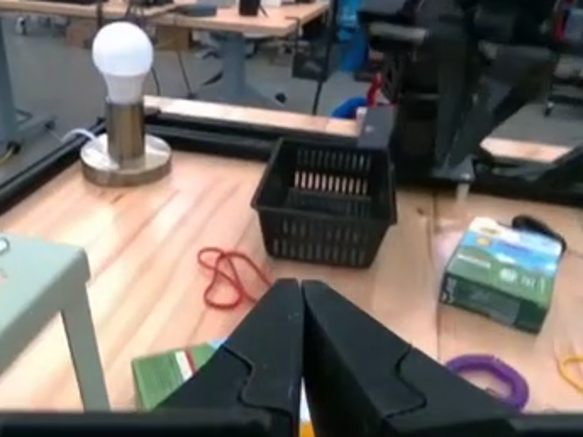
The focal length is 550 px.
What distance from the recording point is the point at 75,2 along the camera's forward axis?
74.78 inches

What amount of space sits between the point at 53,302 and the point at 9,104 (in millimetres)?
2793

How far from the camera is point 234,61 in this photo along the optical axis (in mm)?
2262

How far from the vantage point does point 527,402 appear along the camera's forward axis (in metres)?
0.34

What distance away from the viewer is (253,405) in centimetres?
6.0

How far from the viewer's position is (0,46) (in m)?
2.45

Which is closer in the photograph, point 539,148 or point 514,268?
point 514,268

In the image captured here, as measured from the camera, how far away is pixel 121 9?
1836 mm

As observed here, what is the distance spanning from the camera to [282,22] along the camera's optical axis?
172.8 centimetres

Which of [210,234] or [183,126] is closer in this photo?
[210,234]

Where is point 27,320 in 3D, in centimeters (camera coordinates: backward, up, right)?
(-15.7, -3.0, -7.8)

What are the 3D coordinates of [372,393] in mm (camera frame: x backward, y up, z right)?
(-64, -20, 9)

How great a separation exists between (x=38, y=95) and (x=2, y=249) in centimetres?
325.7

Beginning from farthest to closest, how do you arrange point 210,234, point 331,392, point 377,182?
1. point 377,182
2. point 210,234
3. point 331,392

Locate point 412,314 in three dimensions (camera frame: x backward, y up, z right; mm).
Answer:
(-413, -70, 88)

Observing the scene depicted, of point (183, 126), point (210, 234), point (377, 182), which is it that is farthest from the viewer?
point (183, 126)

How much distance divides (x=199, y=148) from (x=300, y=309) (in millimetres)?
576

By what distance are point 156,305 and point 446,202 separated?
32.1 cm

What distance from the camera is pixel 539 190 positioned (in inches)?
23.01

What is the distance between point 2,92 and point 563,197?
8.597 feet

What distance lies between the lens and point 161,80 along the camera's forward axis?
3.25m

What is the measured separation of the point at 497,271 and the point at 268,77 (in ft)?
10.12
